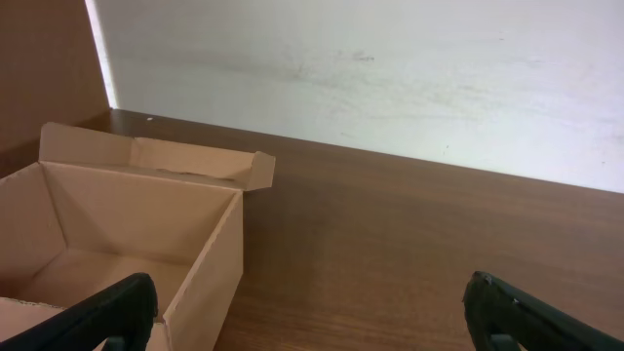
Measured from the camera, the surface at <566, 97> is 518 millimeters away.
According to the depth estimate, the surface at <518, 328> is 72 millimeters from the camera.
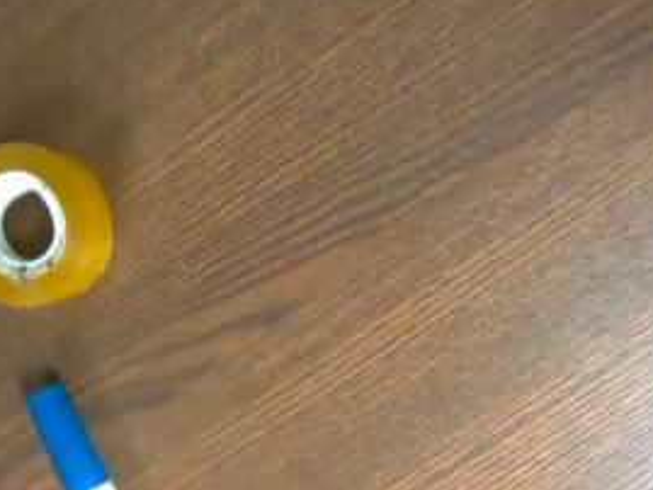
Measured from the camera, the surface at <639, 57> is 265 millimeters away.
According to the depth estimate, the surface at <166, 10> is 279 millimeters from the camera.
